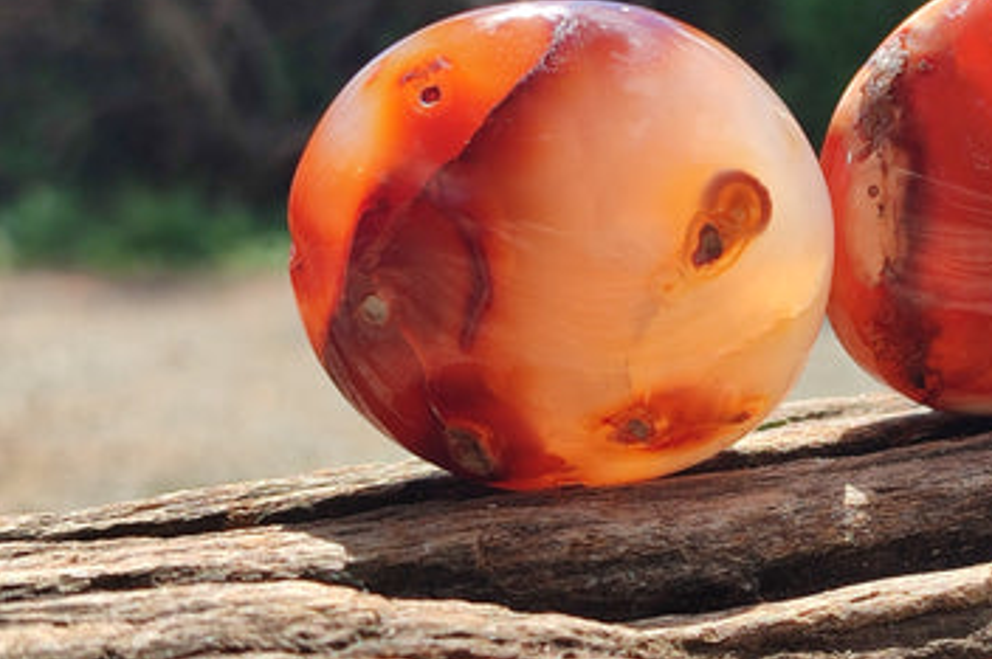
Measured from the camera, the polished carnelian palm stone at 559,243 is 251 mm away.
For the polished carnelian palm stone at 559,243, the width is 57 mm.
